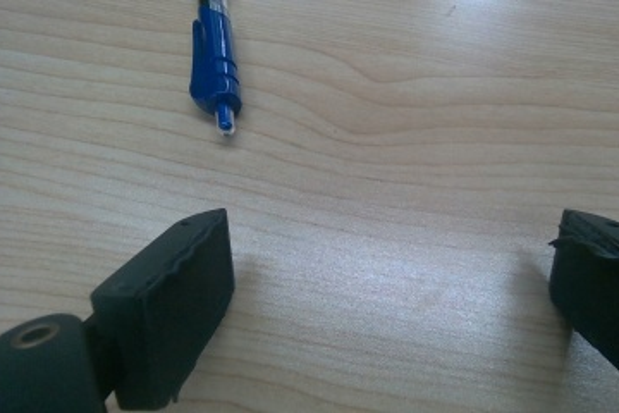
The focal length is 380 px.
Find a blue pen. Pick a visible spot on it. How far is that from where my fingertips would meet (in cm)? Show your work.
Where the fingertips would meet: pixel (388, 228), depth ≈ 11.2 cm
Blue pen: pixel (214, 83), depth ≈ 12.3 cm
Ahead = object depth - fingertip depth = 12.3 - 11.2 = 1.1 cm
Right of the fingertips ≈ -5.7 cm
Down from the fingertips ≈ -4.7 cm
Total distance = √(ahead² + right² + down²) = √(1.1² + (-5.7)² + (-4.7)²) = 7.5 cm
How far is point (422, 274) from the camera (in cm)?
10.4
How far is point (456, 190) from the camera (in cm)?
11.6
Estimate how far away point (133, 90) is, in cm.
13.5
